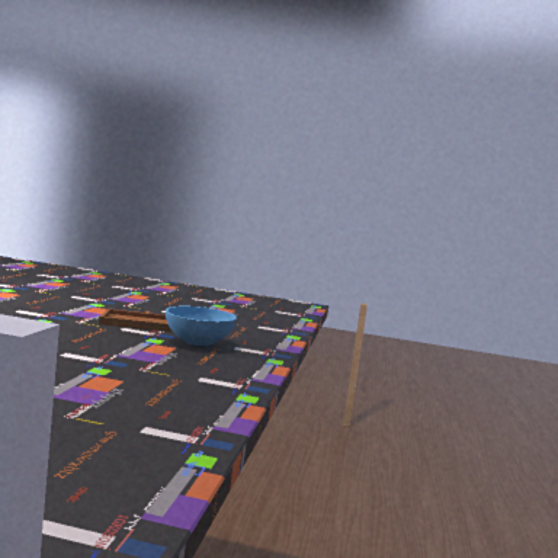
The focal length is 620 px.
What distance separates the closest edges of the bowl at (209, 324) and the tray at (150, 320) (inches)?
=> 1.0 in
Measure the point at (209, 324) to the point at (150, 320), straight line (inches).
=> 7.7 in
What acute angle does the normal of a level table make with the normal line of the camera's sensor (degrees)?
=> 83°
